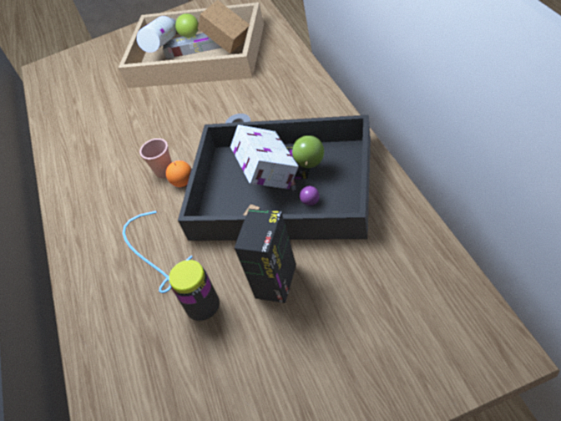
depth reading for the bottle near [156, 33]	5 feet
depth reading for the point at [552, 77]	3 feet
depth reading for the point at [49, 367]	4 feet
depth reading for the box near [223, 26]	5 feet
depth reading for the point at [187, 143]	5 feet
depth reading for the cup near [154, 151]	5 feet
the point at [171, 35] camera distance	6 feet
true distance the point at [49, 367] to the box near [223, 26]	3 feet
